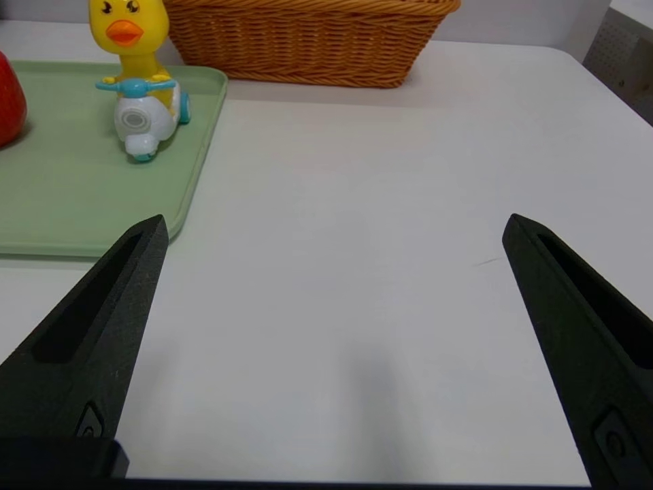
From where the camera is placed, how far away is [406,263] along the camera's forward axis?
270 mm

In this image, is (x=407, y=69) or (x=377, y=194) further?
(x=407, y=69)

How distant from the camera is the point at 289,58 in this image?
0.43m

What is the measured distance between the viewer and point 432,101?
1.451 feet

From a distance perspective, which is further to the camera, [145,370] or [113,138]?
[113,138]

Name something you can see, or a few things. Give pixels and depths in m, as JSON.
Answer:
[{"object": "orange basket", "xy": [305, 41], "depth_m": 0.409}, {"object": "duck", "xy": [139, 89], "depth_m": 0.298}]

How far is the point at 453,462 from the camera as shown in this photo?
185 mm

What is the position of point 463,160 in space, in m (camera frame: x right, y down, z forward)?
(0.109, -0.067, 0.363)

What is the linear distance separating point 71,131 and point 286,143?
17.7 centimetres

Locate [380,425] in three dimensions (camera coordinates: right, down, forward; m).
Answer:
(0.023, 0.078, 0.193)

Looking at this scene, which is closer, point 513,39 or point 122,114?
point 122,114

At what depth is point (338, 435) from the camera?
18.8 centimetres

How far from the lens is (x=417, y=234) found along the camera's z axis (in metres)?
0.29

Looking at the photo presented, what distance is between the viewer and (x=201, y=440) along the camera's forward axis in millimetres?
181

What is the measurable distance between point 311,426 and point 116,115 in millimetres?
252

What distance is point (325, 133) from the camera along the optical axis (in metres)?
0.38

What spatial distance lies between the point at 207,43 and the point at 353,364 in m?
0.34

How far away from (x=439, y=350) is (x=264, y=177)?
0.577ft
